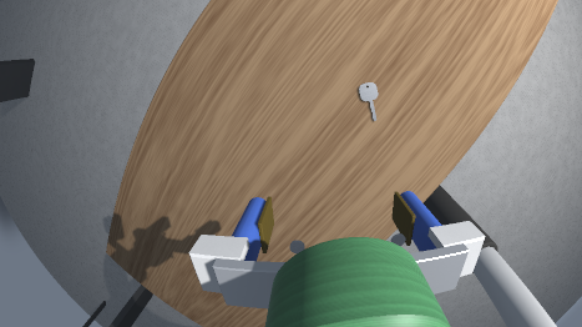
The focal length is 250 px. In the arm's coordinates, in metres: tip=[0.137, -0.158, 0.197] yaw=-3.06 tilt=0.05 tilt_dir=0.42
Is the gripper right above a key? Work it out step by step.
Key: pixel (369, 95)
Where the gripper would land: (329, 129)
Gap right in the image ~ 0.063 m
Gap up in the image ~ 0.053 m
Image right, in the arm's axes = (cos(yaw), sin(yaw)) = (cos(-3.06), sin(-3.06)) = (-0.997, -0.082)
Image up, in the arm's axes = (-sin(yaw), cos(yaw)) = (0.082, -0.997)
Move = gap right * image right + gap up * image up = 0.063 * (-0.997, -0.082) + 0.053 * (0.082, -0.997) = (-0.058, -0.058) m
Target = tip + move = (0.137, -0.158) + (-0.058, -0.058) = (0.079, -0.216) m
Length of the move = sqrt((-0.058)**2 + (-0.058)**2) = 0.082 m
Lined up (within 0.02 m)? 0.082 >= 0.02, so no
